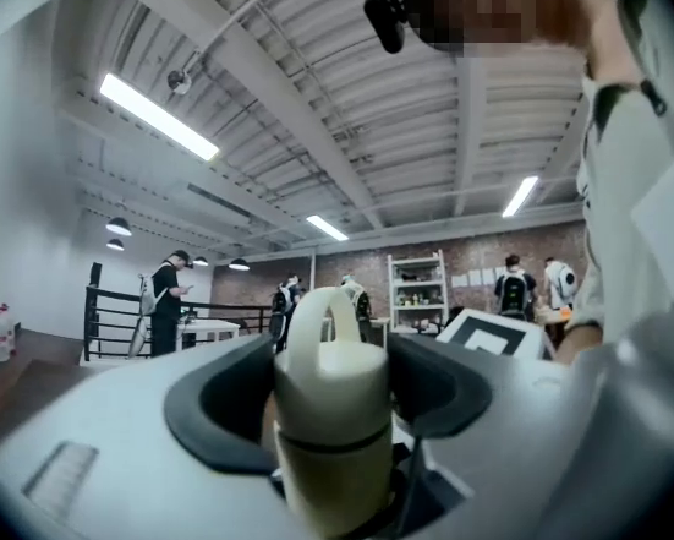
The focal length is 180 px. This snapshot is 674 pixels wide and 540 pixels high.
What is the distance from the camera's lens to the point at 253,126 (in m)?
1.573

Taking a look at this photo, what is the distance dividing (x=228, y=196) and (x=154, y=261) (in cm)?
425.6

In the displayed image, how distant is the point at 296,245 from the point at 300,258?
0.390 m

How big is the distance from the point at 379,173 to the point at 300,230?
7.539ft

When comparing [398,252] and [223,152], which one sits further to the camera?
[398,252]

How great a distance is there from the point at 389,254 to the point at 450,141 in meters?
2.612

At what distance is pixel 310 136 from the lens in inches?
59.21

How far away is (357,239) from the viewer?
4438mm

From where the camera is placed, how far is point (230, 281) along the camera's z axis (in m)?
5.754

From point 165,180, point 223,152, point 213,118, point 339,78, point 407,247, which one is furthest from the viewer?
point 407,247

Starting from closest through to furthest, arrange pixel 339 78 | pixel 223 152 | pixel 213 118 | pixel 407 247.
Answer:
pixel 339 78 < pixel 213 118 < pixel 223 152 < pixel 407 247

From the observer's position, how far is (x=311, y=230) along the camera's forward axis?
4.315 m

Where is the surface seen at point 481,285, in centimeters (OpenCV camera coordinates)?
(284.8, 37.6, 319.2)

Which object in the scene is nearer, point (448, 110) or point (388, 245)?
point (448, 110)

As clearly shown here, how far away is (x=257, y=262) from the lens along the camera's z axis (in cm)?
557.7

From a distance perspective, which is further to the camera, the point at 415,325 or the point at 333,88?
the point at 415,325

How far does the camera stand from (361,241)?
14.454ft

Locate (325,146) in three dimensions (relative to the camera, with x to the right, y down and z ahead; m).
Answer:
(-0.107, -1.339, 1.737)

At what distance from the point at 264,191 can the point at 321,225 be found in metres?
1.193

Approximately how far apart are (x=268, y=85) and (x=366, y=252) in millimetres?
3718

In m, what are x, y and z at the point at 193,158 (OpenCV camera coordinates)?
(-2.026, -1.536, 1.892)

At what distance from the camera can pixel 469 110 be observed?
1111 millimetres

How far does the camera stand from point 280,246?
5.238 meters
